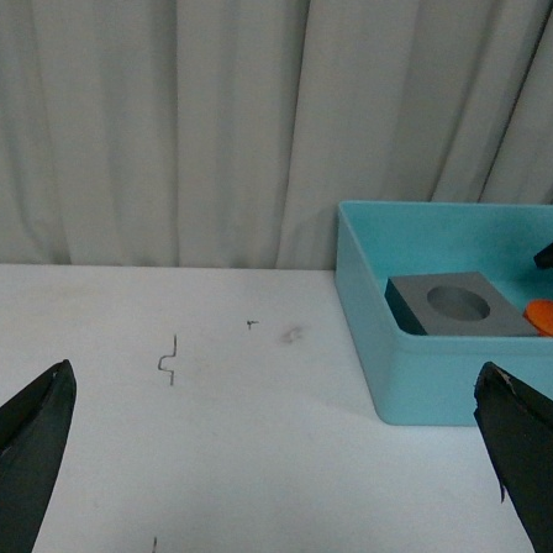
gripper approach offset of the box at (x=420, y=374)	20.1cm
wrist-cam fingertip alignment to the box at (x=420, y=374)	Right: 14.2cm and down: 18.8cm
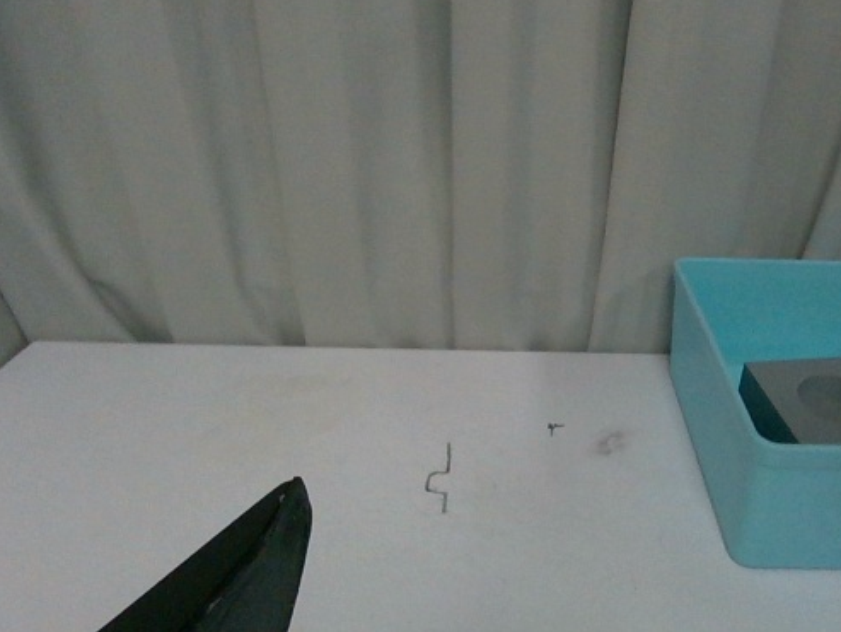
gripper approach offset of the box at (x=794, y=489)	20.0cm
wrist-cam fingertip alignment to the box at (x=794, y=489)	Right: 14.4cm and down: 18.1cm
